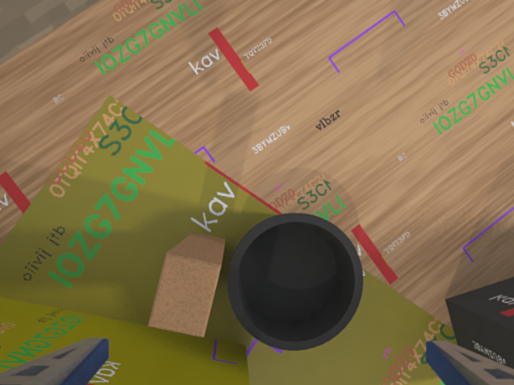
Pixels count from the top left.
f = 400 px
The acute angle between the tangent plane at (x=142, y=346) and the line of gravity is 0 degrees.
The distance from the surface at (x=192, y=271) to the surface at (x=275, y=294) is 11.7 cm.
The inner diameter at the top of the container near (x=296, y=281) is 6.7 cm.
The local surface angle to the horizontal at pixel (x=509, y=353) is 90 degrees.
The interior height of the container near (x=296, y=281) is 3.1 cm.
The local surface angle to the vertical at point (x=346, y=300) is 3 degrees.
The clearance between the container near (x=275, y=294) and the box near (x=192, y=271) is 0.5 cm.
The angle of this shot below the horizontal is 86 degrees.
